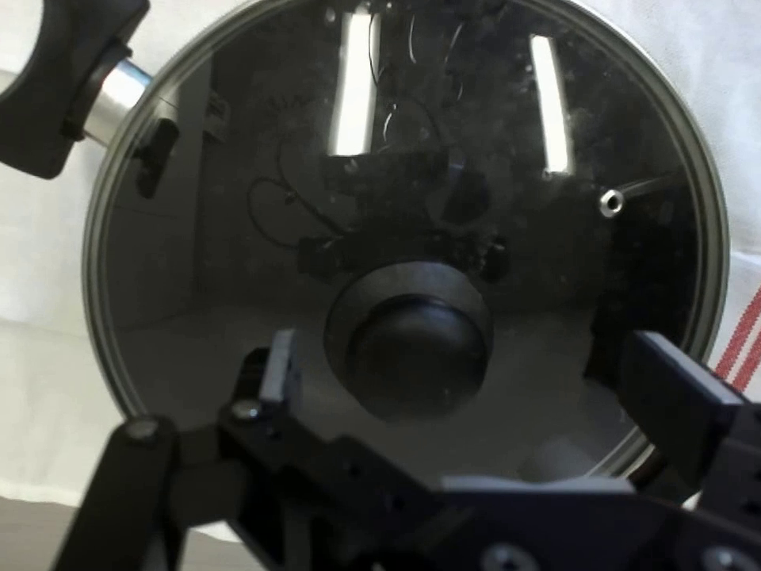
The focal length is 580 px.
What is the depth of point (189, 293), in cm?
21.2
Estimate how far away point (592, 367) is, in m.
0.22
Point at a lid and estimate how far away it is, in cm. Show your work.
Position in the image: (413, 183)
Edge pixels: (88, 241), (726, 241)
Apparent span = 726 - 88 = 638 px
True span ≈ 23.1 cm
Depth = focal length * true span / apparent span = 580 * 23.1 / 638 = 21.0 cm
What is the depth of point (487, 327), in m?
0.19
